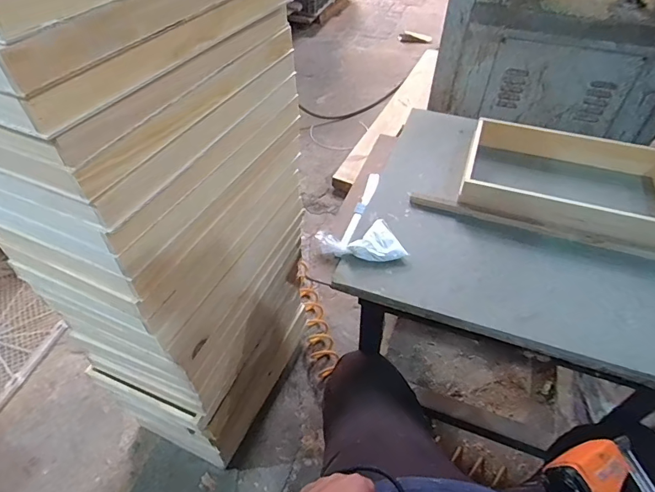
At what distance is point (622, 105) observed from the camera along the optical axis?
1391 millimetres

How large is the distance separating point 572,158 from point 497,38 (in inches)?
27.84

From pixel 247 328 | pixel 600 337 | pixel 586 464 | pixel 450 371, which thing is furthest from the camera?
pixel 450 371

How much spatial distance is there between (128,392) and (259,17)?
2.140 feet

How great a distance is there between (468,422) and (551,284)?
41.7 centimetres

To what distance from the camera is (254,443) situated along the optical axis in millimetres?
971

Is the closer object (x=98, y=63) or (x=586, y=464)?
(x=98, y=63)

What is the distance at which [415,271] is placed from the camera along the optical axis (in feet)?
2.346

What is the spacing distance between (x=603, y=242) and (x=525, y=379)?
0.482 metres

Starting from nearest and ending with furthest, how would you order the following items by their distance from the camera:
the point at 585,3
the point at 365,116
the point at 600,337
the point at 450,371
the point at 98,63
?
1. the point at 98,63
2. the point at 600,337
3. the point at 450,371
4. the point at 585,3
5. the point at 365,116

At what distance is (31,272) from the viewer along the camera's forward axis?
22.14 inches

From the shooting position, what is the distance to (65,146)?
34.9 cm

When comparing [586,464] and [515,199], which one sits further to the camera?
[515,199]

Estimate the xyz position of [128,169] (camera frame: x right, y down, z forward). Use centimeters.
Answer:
(-19.6, -7.6, 41.2)

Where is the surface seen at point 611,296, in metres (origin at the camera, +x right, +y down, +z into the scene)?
(0.464, 0.083, 0.686)

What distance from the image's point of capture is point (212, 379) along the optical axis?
68.1cm

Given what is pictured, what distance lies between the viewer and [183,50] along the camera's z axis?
1.410 feet

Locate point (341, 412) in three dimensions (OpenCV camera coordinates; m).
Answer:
(0.023, 0.268, 0.676)

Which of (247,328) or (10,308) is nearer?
(247,328)

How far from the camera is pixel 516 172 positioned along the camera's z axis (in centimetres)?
92.7

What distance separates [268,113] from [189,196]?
7.75 inches

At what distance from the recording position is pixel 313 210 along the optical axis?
1500 mm

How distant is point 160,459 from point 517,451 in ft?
2.631
